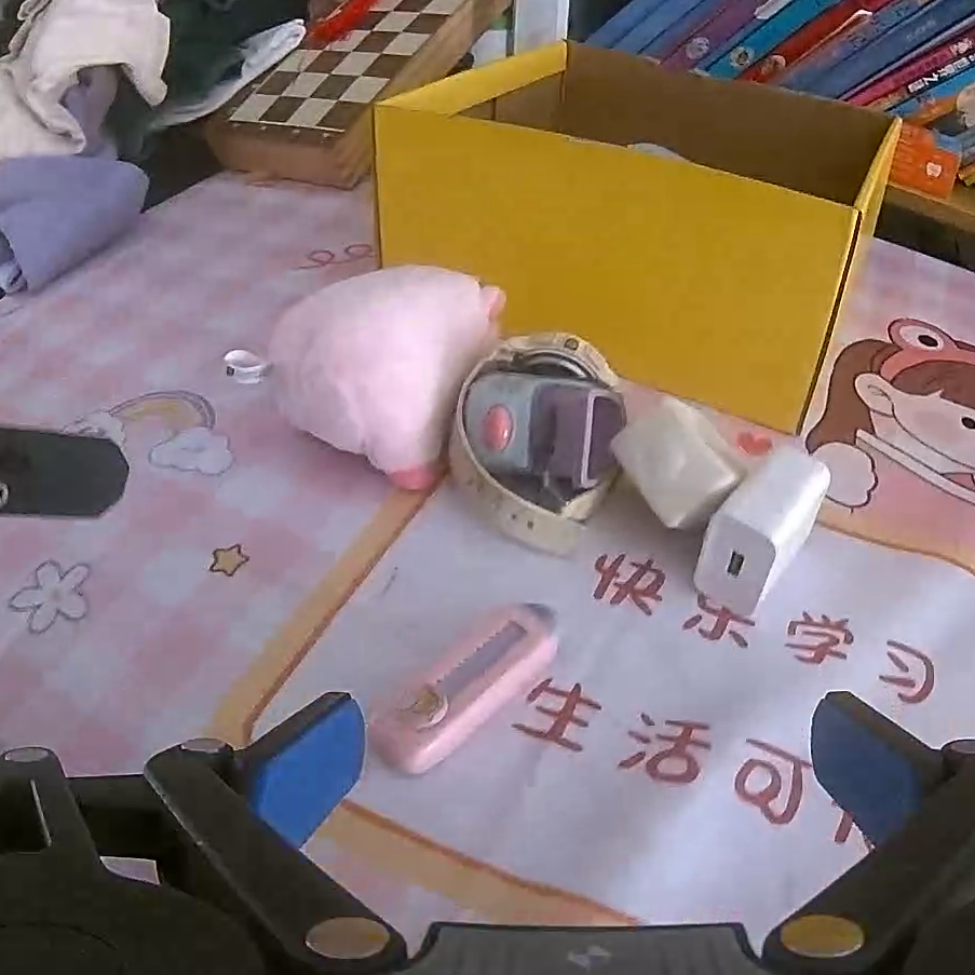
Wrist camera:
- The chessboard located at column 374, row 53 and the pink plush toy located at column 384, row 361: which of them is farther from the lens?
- The chessboard is more distant.
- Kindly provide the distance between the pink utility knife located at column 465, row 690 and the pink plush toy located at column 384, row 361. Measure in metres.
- It comes to 0.128 metres.
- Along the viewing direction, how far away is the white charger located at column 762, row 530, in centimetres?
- 27.0 centimetres or so.
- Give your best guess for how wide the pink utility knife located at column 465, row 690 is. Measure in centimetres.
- Around 2.4 centimetres, I'd say.
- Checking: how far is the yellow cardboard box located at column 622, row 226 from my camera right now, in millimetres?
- Its depth is about 348 millimetres.
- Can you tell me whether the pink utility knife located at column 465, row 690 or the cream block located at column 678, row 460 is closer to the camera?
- The pink utility knife is in front.
